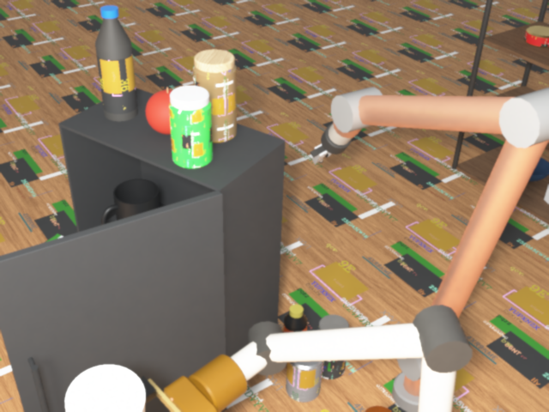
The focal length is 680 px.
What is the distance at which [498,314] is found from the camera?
1666 millimetres

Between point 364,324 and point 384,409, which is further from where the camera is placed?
point 364,324

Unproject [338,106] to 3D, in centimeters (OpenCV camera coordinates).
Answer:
(11.9, -18.7, 127.6)

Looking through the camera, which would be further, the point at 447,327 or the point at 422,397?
the point at 422,397

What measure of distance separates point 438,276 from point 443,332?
1011mm

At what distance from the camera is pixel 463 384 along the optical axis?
58.54 inches

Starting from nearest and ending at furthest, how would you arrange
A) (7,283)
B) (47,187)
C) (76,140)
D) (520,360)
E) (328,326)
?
(7,283) < (76,140) < (328,326) < (520,360) < (47,187)

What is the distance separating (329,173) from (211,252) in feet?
3.49

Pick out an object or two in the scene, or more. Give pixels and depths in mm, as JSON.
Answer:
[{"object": "can", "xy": [304, 380], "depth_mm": 1391}, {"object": "bottle", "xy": [116, 68], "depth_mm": 1225}, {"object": "jar", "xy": [220, 90], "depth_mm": 1165}]

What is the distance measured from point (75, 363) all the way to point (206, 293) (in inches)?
9.66

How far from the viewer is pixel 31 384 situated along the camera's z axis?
3.596ft

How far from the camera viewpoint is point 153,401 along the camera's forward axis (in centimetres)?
127.6

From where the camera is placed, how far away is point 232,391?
96.5 cm

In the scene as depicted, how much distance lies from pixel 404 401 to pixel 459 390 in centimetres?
14.5

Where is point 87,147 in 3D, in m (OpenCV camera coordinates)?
(-0.369, -0.116, 1.352)

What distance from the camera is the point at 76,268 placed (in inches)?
40.30

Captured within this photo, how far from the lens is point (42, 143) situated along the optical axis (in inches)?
89.28

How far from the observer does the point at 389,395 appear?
1457 mm
